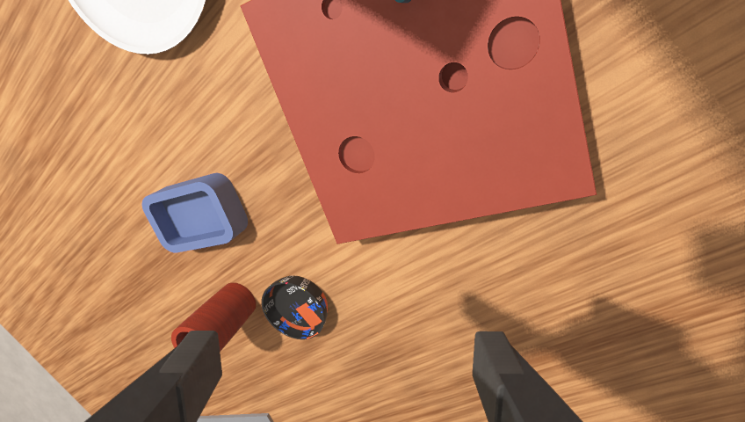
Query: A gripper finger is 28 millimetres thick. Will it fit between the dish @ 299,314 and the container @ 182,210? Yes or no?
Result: Yes.
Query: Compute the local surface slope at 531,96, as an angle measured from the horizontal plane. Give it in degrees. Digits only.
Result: 0
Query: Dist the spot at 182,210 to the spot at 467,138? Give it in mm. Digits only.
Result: 257
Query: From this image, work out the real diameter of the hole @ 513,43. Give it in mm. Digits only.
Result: 26
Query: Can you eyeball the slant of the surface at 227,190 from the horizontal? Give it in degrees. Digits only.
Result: 90
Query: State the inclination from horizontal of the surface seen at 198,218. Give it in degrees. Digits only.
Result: 0
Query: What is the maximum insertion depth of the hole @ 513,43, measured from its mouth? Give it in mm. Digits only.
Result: 5
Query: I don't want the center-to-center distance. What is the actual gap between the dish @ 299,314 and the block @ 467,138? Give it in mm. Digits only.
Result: 65
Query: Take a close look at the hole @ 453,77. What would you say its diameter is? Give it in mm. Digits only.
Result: 17
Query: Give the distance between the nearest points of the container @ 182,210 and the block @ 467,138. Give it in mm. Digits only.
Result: 88
